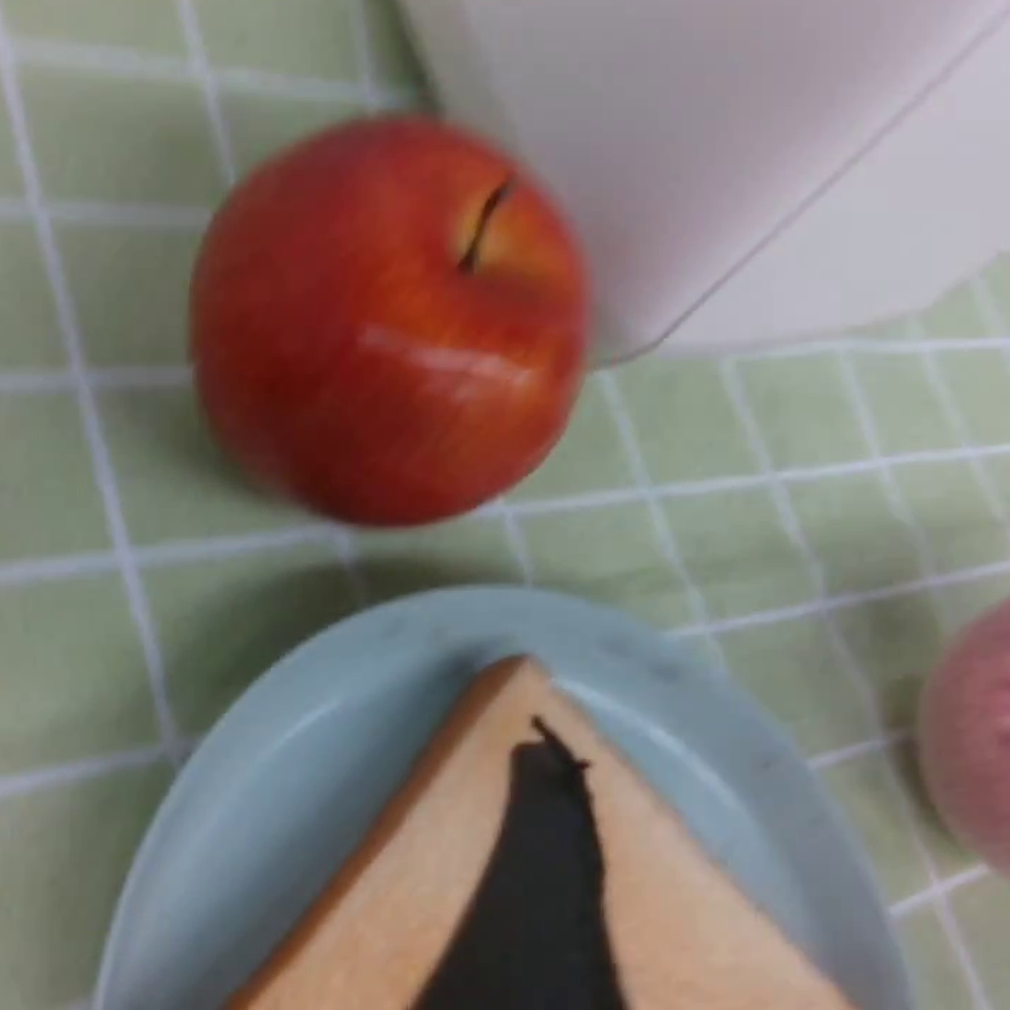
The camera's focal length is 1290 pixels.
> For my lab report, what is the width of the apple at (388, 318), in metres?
0.076 metres
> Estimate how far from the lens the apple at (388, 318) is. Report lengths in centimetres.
22.4 centimetres
